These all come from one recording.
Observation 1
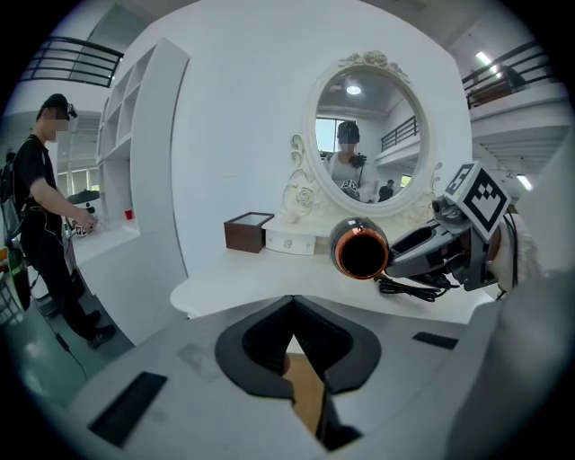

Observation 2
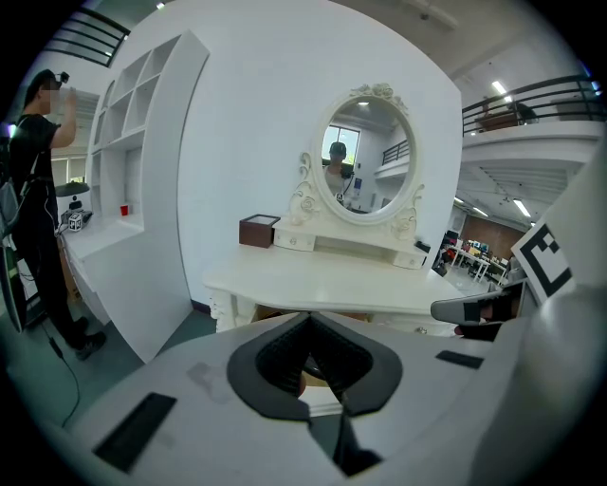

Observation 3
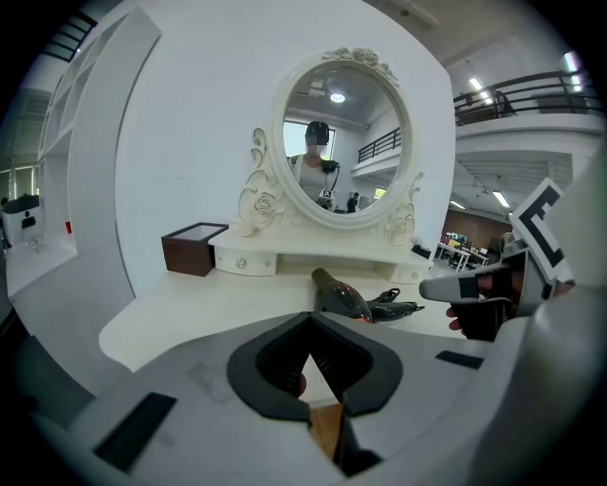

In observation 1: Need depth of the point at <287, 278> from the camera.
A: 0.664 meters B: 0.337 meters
B
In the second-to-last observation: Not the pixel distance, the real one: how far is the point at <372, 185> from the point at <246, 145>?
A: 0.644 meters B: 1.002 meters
A
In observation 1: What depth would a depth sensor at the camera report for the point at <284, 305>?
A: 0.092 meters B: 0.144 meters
A
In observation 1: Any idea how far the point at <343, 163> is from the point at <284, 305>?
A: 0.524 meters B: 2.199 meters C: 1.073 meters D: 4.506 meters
A
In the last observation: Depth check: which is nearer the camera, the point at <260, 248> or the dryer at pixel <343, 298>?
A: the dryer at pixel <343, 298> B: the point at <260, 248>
A
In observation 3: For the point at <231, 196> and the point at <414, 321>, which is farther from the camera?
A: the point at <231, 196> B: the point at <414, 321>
A
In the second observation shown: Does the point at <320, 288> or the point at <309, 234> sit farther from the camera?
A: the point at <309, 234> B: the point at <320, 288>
A
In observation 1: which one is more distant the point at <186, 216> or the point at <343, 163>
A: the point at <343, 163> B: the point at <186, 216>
B
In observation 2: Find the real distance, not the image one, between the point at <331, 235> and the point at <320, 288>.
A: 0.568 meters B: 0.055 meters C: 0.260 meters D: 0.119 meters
C
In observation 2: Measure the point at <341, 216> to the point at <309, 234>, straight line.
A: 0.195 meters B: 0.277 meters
A
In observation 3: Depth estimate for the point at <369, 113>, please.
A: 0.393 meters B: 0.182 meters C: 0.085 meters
A
